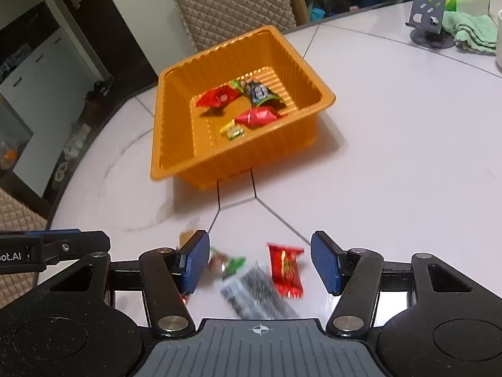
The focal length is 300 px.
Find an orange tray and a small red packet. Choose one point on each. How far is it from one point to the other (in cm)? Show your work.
Orange tray: at (165, 144), depth: about 35.9 cm
Small red packet: at (285, 268), depth: about 24.8 cm
Difference in the image plane: about 18.1 cm
Depth difference = 35.9 - 24.8 = 11.1 cm
Distance = sqrt(difference in the image plane^2 + depth difference^2) = sqrt(18.1^2 + 11.1^2) = 21.2 cm
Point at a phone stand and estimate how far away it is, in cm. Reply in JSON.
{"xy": [426, 16], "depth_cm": 38.7}
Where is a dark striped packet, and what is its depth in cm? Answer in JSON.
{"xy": [253, 293], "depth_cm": 23.8}
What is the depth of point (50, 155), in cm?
196.1
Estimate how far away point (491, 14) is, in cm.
43.3
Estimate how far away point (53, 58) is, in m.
2.154
